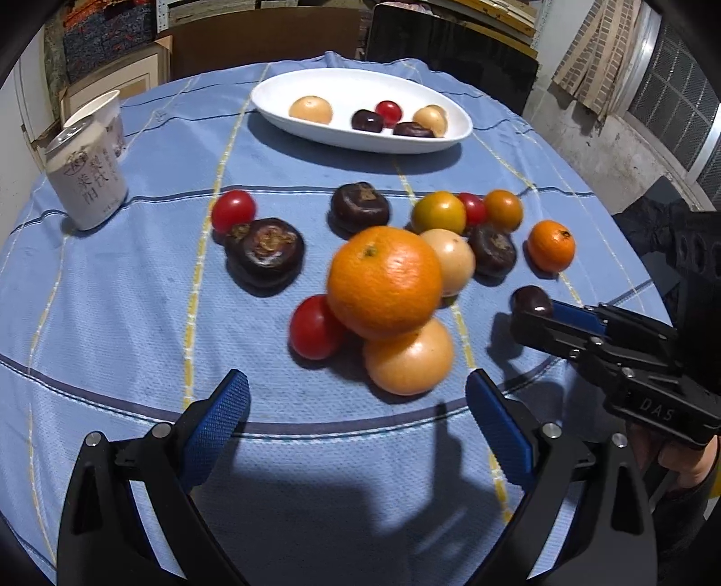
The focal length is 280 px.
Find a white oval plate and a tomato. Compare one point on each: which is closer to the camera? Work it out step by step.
White oval plate: pixel (351, 90), depth: about 32.1 cm
Tomato: pixel (316, 330), depth: about 12.1 cm
Depths: 12.1 < 32.1
Closer: tomato
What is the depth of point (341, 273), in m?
0.099
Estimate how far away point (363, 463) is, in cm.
11.4
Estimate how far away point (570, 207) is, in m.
0.269
